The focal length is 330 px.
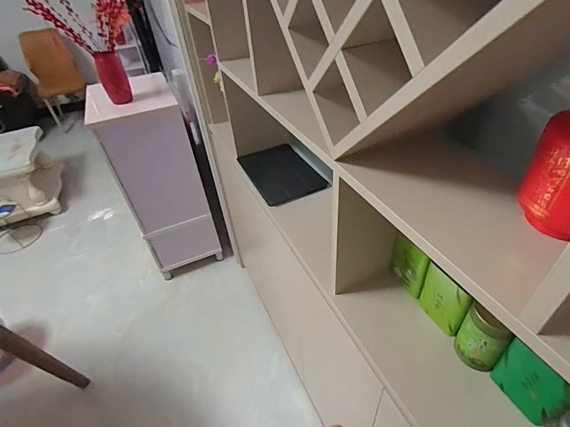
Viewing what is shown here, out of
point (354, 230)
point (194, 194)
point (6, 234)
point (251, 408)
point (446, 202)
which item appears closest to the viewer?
point (446, 202)

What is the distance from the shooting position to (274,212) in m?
0.922

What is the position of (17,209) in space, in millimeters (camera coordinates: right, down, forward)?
(-1728, -24, 2230)

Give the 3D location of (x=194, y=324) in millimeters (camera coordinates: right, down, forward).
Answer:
(-511, 634, 1921)

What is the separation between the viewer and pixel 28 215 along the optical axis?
2.316m

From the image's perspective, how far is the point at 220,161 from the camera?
150.5 centimetres

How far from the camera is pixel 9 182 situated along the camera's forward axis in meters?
2.228

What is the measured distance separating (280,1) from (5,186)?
240.6cm

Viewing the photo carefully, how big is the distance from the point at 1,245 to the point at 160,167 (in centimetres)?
143.4

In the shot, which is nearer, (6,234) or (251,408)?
(251,408)

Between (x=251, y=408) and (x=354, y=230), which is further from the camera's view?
(x=251, y=408)

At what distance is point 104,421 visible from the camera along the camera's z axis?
1.491 metres

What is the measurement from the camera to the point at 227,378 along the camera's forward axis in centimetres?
150.3

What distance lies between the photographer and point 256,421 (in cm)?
135.2

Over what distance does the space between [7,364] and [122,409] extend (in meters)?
0.601

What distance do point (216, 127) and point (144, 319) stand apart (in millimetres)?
1189

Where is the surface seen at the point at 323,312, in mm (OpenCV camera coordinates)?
(136, 344, 1146)

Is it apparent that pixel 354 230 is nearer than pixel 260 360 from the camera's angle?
Yes

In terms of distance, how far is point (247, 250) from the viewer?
75.99 inches

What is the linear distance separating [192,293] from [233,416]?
75.8 centimetres

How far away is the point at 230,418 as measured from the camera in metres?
1.395

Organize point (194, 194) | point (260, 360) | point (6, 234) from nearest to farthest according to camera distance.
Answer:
1. point (260, 360)
2. point (194, 194)
3. point (6, 234)

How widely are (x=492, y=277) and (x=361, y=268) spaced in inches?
10.11
